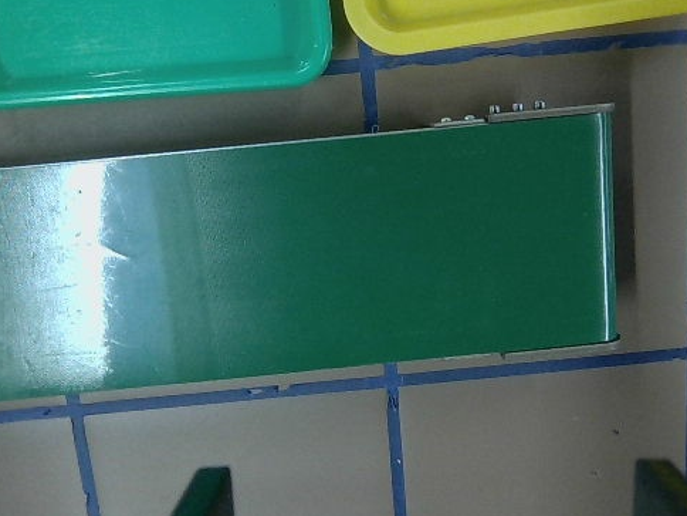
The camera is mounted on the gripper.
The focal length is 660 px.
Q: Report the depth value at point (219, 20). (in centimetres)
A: 45.5 centimetres
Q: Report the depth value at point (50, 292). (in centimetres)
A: 43.1 centimetres
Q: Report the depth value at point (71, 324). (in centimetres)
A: 43.5 centimetres
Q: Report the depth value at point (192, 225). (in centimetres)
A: 42.0 centimetres
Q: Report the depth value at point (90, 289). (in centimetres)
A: 43.0 centimetres
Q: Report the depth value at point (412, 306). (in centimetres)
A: 42.8 centimetres
